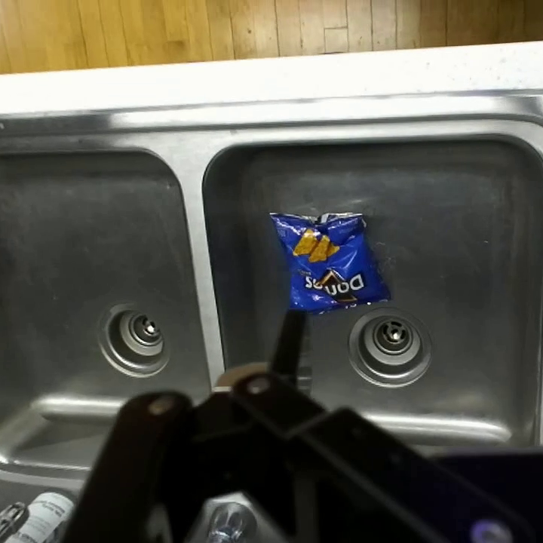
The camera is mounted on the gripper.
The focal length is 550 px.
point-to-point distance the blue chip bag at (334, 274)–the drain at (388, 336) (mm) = 162
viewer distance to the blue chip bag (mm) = 676
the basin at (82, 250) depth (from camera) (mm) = 779
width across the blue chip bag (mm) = 102
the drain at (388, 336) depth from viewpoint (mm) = 788
